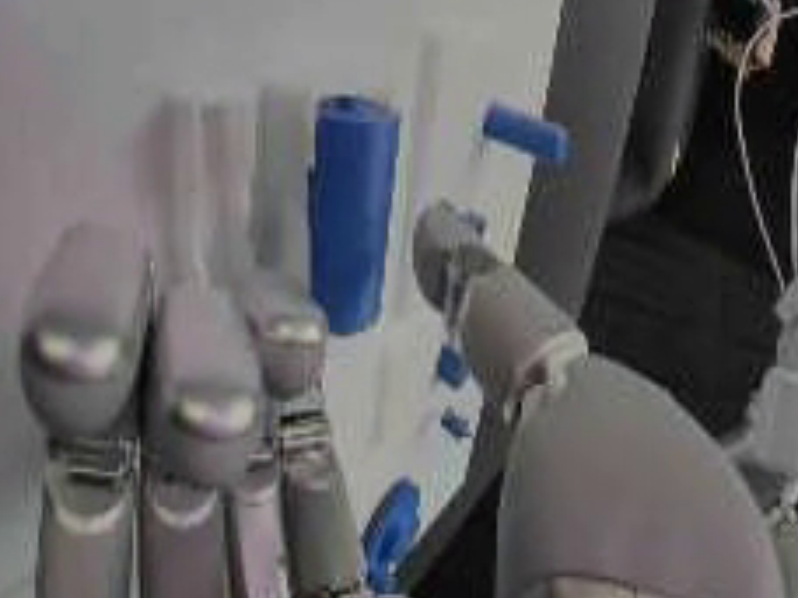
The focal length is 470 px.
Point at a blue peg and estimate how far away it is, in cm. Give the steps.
Pixel: (351, 211)
Edge pixels: (309, 211), (389, 219)
Size in pixels = √((389 - 309)² + (219 - 211)²) = 80 px
Actual size ≈ 2.4 cm
Depth = focal length × actual size / size in pixels = 470 × 2.4 / 80 = 14.1 cm
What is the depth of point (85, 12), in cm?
8.2
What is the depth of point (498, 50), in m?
0.217
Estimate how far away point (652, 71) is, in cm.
113.1
